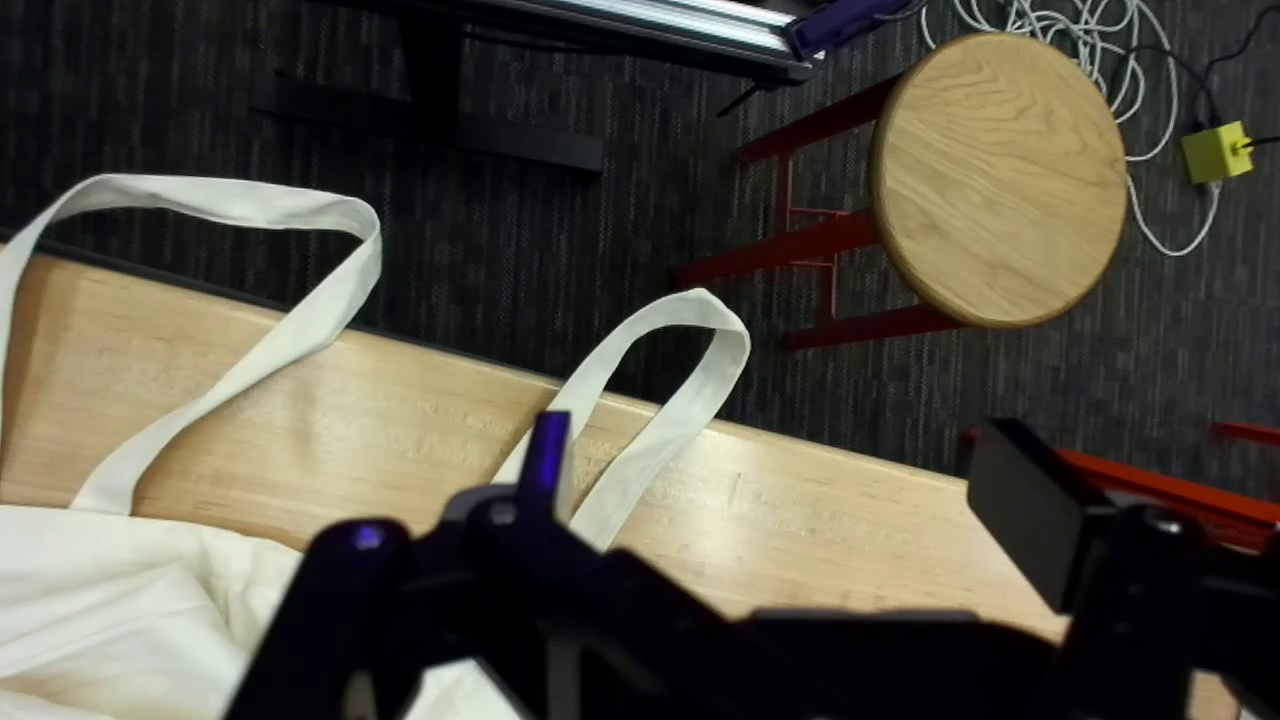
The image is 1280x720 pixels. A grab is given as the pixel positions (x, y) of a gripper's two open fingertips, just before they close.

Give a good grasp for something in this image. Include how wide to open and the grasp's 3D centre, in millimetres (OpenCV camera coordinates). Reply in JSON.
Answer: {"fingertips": [[582, 431], [677, 503]], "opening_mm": 66, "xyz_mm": [-5, 58, 395]}

